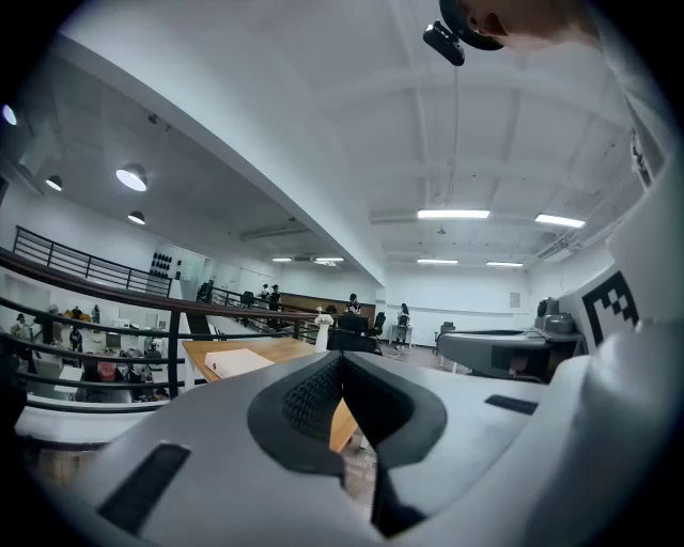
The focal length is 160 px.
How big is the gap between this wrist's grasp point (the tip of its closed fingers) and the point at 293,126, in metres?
2.19

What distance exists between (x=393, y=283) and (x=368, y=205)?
3242mm

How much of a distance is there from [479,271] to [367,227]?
4.65 meters

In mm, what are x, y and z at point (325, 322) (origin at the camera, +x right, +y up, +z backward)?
(-117, -380, -1229)

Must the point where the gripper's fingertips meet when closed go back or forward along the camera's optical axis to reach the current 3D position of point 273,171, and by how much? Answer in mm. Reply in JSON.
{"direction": "forward", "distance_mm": 1188}

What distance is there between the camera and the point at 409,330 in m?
5.32

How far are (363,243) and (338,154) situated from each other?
75.73 inches

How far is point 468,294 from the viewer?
4.83 metres

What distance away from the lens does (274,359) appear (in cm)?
88.7

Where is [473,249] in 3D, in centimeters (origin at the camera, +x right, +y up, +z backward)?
(435.9, 79.0, -438.0)

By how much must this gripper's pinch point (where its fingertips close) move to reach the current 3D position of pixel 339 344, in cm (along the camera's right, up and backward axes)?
(-1.9, -65.0, -141.2)

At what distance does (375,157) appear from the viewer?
240.7 centimetres

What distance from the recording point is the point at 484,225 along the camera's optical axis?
319.7 cm

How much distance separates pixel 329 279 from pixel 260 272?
276.9cm

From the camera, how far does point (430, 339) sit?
16.520ft

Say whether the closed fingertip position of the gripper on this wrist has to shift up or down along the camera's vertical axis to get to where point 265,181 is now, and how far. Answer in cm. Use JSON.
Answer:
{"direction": "up", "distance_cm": 90.3}

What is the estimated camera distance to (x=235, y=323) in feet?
13.79

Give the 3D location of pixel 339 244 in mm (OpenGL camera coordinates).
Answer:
(-19, 477, -2579)

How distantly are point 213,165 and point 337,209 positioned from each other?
111.14 inches

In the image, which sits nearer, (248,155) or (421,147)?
(248,155)

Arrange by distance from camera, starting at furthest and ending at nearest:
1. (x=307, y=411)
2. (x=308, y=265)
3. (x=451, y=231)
(x=308, y=265) > (x=451, y=231) > (x=307, y=411)

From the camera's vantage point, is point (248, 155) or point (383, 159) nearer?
point (248, 155)

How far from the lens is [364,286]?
5.92m

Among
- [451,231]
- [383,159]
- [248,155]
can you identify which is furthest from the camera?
[451,231]

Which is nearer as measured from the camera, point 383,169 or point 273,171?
point 273,171

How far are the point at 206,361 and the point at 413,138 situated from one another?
10.844 feet

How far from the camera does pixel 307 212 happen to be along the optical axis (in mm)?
1801
